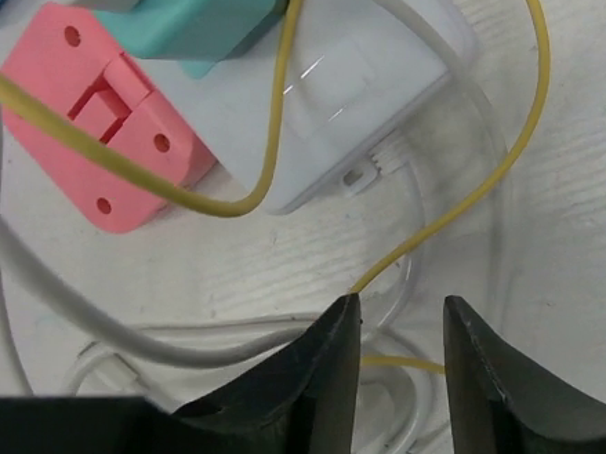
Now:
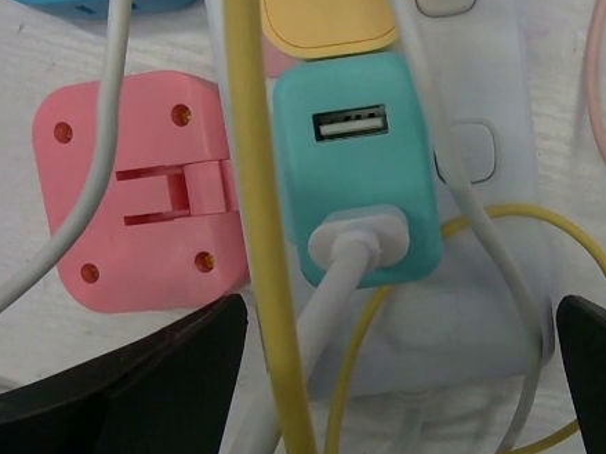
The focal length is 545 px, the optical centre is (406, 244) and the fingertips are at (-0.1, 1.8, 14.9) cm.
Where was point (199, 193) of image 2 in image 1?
[124, 90]
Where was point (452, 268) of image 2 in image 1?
[326, 13]
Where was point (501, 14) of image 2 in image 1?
out of view
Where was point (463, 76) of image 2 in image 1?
out of view
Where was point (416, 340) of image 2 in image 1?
[340, 97]
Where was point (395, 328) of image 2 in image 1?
[316, 96]
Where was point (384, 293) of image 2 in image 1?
[283, 70]
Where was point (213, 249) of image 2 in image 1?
[162, 128]
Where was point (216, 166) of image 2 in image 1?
[120, 61]
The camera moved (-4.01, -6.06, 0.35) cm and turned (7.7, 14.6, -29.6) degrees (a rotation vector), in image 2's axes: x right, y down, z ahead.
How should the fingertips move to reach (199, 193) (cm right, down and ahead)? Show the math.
Same point in image 1: (124, 90)
Lens distortion: small
Corrected for the turn = (124, 90) rotated by (-7.7, -14.6, 29.6) degrees = (60, -21)
Parallax in y = -21 − 193 = -214 px
Pixels from centre = -21 − 244 = -265 px
Depth = (focal length × move down − pixels from centre × move ahead) / parallax = (545 × (-6.06) − (-265) × 0.35) / (-214) = (-3302.7 − (-92.75)) / (-214) = -3209.95 / (-214) = 15.0 cm
Right of the camera = (x − centre x) × depth / focal length = (199 − 406) × 15.0 / 545 = -5.7 cm
Down from the camera = (y − centre y) × depth / focal length = (193 − 244) × 15.0 / 545 = -1.4 cm
Offset = (right, down, depth) − fingertips = (-5.7, -1.4, 15.0) − (-0.1, 1.8, 14.9) = (-5.6, -3.2, 0.1) cm
Is that point where the fingertips would close? no
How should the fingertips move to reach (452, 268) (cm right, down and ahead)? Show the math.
Same point in image 1: (326, 13)
Lens distortion: small
Corrected for the turn = (326, 13) rotated by (-7.7, -14.6, 29.6) degrees = (299, 41)
Parallax in y = 41 − 268 = -227 px
Pixels from centre = 41 − 244 = -203 px
Depth = (focal length × move down − pixels from centre × move ahead) / parallax = (545 × (-6.06) − (-203) × 0.35) / (-227) = (-3302.7 − (-71.05)) / (-227) = -3231.65 / (-227) = 14.2 cm
Right of the camera = (x − centre x) × depth / focal length = (452 − 406) × 14.2 / 545 = 1.2 cm
Down from the camera = (y − centre y) × depth / focal length = (268 − 244) × 14.2 / 545 = 0.6 cm
Offset = (right, down, depth) − fingertips = (1.2, 0.6, 14.2) − (-0.1, 1.8, 14.9) = (1.3, -1.2, -0.7) cm
Is that point where the fingertips would close? maybe
